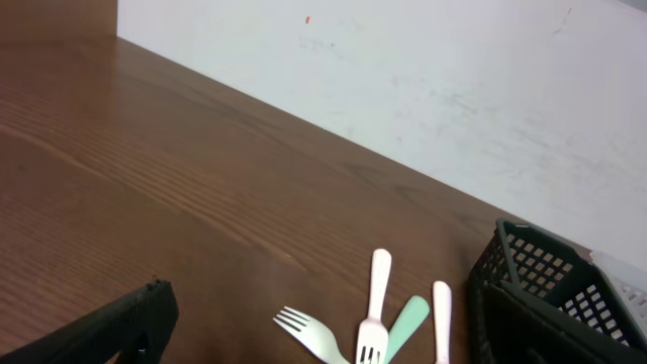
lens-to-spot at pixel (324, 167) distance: 51.5 cm
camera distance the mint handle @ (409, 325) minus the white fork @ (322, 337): 4.5 cm
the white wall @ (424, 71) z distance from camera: 52.6 cm
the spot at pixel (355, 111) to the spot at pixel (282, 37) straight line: 17.9 cm
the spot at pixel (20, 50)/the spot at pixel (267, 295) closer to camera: the spot at pixel (267, 295)
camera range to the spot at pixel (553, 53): 46.9 cm
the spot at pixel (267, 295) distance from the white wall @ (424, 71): 42.0 cm
